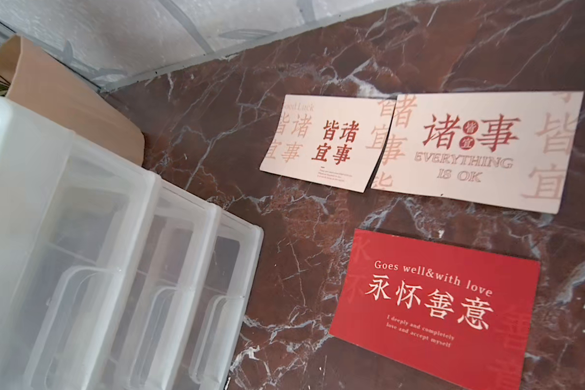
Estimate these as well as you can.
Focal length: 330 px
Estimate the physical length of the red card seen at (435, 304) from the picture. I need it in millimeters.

144 millimeters

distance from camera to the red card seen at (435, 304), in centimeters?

26.3 centimeters

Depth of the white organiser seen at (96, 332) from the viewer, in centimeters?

25.2 centimeters

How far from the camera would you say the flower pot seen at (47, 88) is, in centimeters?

41.4 centimeters

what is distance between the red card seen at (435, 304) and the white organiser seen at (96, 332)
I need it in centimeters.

26.3 centimeters

